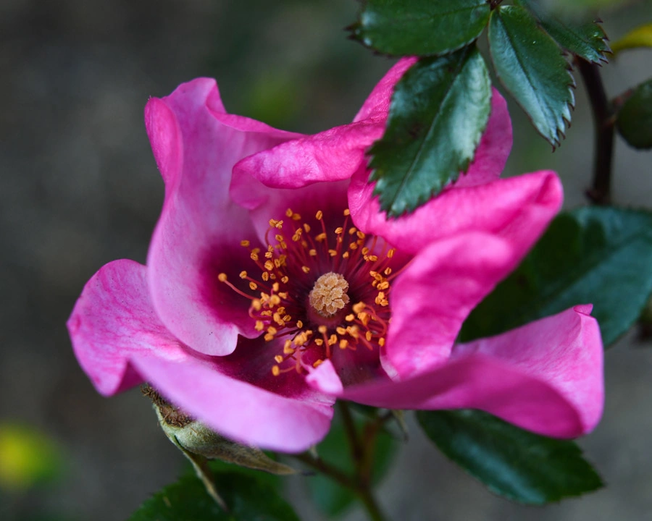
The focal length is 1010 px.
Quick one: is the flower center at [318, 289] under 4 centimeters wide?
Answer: yes
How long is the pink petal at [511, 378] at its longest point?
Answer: ~3.2 centimeters
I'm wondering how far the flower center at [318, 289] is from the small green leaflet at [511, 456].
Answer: ~3.7 centimeters
